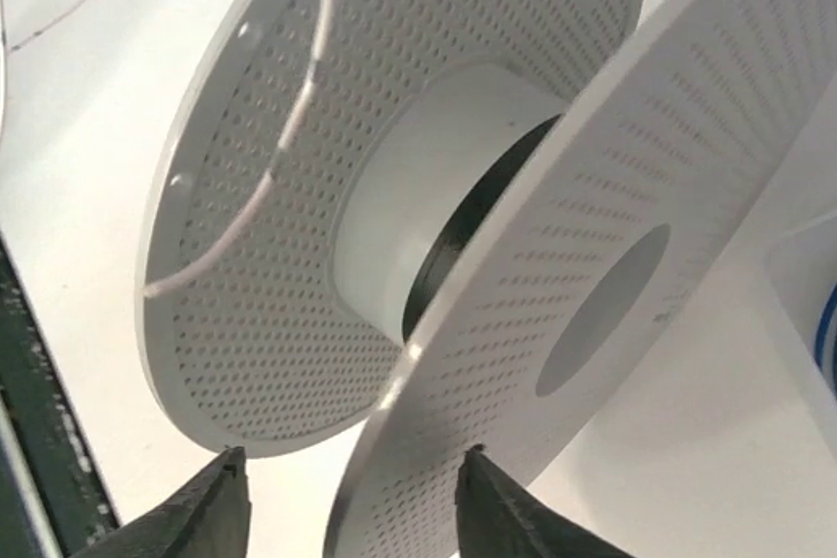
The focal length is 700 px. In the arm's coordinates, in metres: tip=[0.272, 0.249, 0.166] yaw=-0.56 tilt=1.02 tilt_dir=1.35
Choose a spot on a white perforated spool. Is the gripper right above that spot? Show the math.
White perforated spool: at (714, 50)
Where the gripper would land: (534, 440)
Error right in the picture ≈ 0.071 m
Error up in the picture ≈ 0.062 m
Picture right, in the arm's axes = (cos(yaw), sin(yaw)) = (cos(-0.56), sin(-0.56)) = (0.847, -0.531)
Picture up, in the arm's axes = (-sin(yaw), cos(yaw)) = (0.531, 0.847)
Move = error right × picture right + error up × picture up = 0.071 × (0.847, -0.531) + 0.062 × (0.531, 0.847) = (0.093, 0.015) m
New position = tip + move = (0.272, 0.249) + (0.093, 0.015) = (0.365, 0.264) m
Distance to move = √(0.093² + 0.015²) = 0.094 m
Lined up (within 0.02 m)? 0.094 ≥ 0.02, so no
